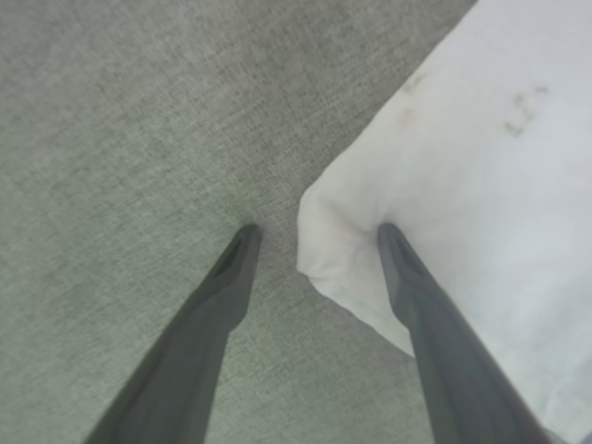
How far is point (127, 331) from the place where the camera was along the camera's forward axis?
0.108 meters

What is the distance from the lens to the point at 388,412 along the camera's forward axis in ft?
0.362

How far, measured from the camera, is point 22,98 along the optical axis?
3.51 inches

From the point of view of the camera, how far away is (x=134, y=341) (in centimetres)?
10.9

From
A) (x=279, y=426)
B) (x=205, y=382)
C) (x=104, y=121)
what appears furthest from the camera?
(x=279, y=426)

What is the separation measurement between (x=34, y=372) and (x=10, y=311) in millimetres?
27

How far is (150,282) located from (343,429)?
0.290 ft

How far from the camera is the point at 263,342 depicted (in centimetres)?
10.8

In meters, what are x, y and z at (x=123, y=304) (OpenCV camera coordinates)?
(-0.056, 0.027, 0.105)

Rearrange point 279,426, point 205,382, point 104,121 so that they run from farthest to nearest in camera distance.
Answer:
point 279,426 → point 104,121 → point 205,382

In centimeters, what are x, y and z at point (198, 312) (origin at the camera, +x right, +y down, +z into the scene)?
(-2.2, 2.1, 7.3)

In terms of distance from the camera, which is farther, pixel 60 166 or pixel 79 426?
pixel 79 426

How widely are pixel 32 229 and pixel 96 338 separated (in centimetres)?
4.1

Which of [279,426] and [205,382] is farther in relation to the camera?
[279,426]

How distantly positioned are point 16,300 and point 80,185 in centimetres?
4.8

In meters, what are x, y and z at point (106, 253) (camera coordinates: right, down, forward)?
(-0.059, 0.010, 0.101)

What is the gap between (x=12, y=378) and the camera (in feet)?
0.395

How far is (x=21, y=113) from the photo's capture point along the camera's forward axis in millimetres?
90

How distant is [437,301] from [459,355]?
0.014m

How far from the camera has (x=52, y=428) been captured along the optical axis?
0.128m

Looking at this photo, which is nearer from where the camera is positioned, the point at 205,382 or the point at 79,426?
the point at 205,382

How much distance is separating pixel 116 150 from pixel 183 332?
2.29 inches

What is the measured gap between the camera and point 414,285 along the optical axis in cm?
7.6
